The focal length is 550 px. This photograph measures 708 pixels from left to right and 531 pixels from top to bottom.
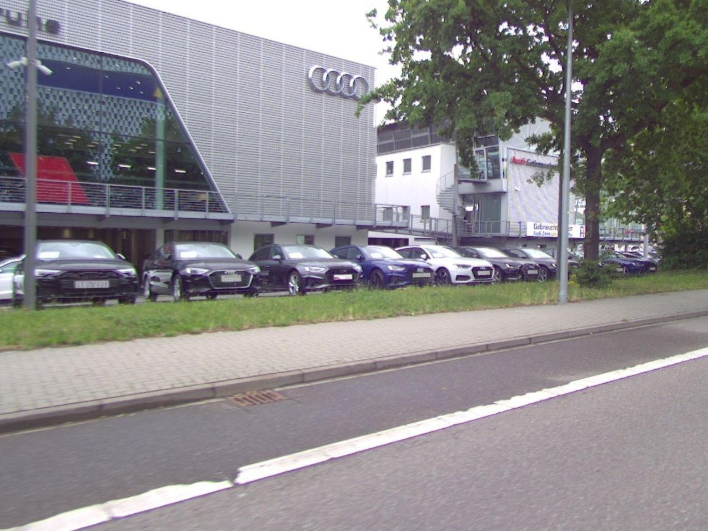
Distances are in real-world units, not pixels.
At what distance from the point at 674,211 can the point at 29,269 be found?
23.9 meters

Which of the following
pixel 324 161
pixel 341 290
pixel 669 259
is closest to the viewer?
pixel 341 290

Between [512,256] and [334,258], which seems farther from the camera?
[512,256]

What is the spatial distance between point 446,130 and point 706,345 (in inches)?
431

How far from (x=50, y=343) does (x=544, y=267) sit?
16498 millimetres

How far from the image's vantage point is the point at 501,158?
39.5 meters

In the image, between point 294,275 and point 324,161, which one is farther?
point 324,161

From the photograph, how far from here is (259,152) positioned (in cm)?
2934

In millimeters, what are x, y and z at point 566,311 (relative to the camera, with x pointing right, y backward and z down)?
(4367, -10951, 910)

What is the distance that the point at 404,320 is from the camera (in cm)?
944

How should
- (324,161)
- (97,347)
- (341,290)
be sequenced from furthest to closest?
(324,161) → (341,290) → (97,347)

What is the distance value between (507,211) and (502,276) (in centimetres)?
2365

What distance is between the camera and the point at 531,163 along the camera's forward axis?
41.3 meters

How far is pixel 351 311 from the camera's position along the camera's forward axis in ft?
32.0

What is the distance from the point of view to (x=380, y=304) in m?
10.5

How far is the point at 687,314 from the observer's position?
37.4 ft

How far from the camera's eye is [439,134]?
17489mm

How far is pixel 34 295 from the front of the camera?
994cm

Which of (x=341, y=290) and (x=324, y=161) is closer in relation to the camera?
(x=341, y=290)

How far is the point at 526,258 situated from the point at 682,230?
35.6ft

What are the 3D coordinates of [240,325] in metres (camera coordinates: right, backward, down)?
(-1.69, -8.61, 0.86)

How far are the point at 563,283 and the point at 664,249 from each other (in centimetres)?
1293

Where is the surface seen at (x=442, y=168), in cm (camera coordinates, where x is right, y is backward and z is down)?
(706, -4276, -735)
